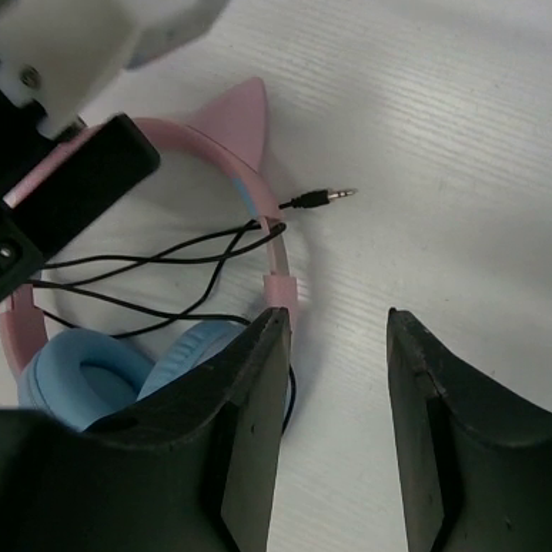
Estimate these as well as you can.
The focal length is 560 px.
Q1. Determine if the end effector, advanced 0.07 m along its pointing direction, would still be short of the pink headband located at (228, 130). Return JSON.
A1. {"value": true}

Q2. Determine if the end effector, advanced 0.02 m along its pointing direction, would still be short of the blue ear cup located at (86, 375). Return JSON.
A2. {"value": true}

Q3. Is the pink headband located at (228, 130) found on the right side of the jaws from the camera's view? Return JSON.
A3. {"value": false}

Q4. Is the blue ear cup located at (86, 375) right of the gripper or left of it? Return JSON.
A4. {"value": "left"}

